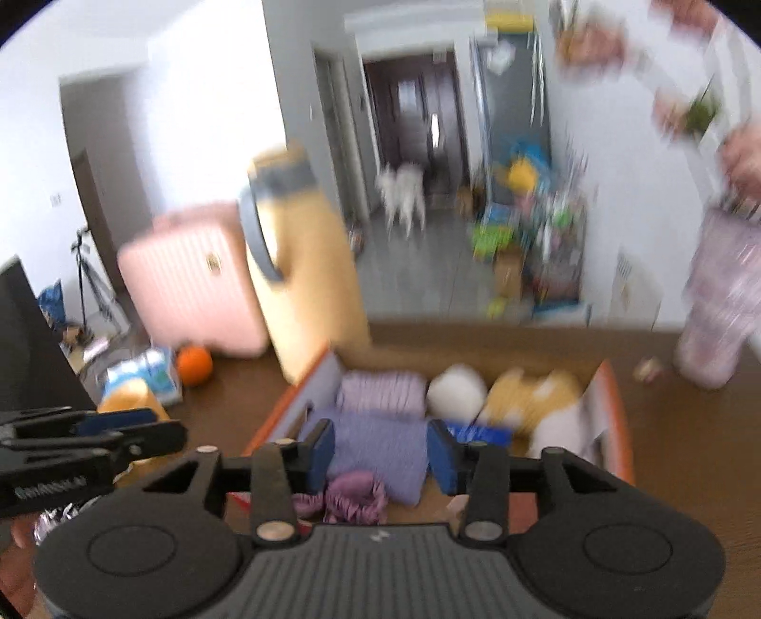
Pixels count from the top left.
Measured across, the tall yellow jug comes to 12.7 cm.
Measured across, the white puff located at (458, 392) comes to 6.2 cm.
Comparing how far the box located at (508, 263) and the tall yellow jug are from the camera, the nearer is the tall yellow jug.
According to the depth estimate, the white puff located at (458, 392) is 36.0 cm from the camera.
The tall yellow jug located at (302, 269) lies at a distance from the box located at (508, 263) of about 176.0 cm.
